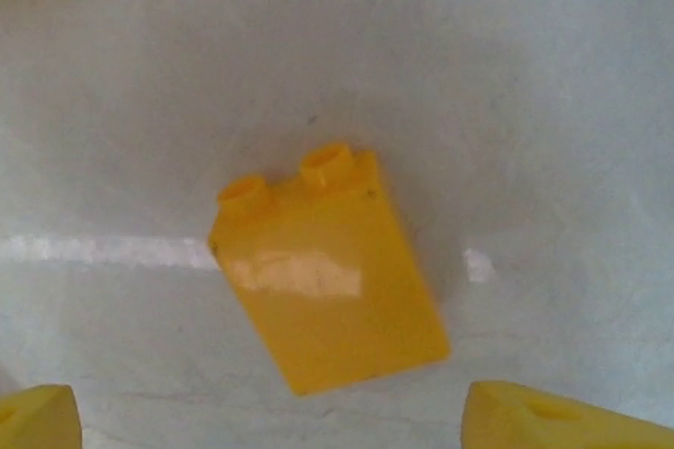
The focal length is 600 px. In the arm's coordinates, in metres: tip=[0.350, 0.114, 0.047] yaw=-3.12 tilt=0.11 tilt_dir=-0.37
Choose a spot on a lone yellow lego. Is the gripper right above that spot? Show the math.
Lone yellow lego: pixel (329, 286)
Where the gripper would land: (278, 336)
Error right in the picture ≈ 0.008 m
Error up in the picture ≈ 0.013 m
Picture right, in the arm's axes = (cos(yaw), sin(yaw)) = (cos(-3.12), sin(-3.12)) = (-1.000, -0.022)
Picture up, in the arm's axes = (-sin(yaw), cos(yaw)) = (0.022, -1.000)
Move = error right × picture right + error up × picture up = 0.008 × (-1.000, -0.022) + 0.013 × (0.022, -1.000) = (-0.008, -0.013) m
New position = tip + move = (0.350, 0.114) + (-0.008, -0.013) = (0.342, 0.101) m
Distance to move = √((-0.008)² + (-0.013)²) = 0.015 m
Lined up (within 0.02 m)? 0.015 < 0.02, so yes
